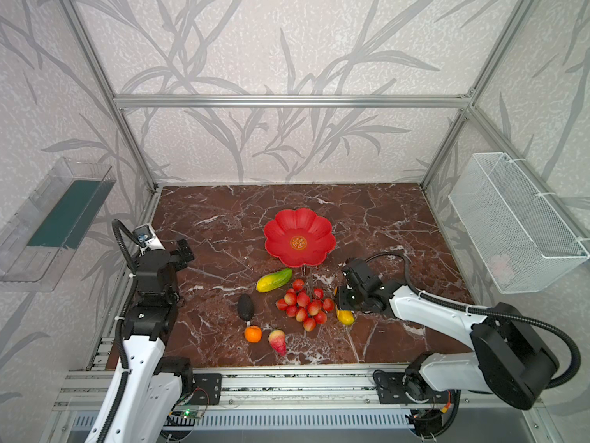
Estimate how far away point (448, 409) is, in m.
0.72
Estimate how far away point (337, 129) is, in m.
1.08
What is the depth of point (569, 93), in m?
0.67
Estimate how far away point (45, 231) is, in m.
0.69
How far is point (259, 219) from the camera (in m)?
1.12
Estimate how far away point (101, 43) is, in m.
0.83
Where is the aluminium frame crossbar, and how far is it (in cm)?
(435, 101), 97.0 cm
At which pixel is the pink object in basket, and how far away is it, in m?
(500, 267), 0.760 m
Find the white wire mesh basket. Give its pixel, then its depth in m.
(511, 248), 0.802 m
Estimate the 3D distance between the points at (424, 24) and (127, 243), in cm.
122.3
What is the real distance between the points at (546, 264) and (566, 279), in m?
0.14
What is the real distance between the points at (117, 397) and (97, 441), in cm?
5.3
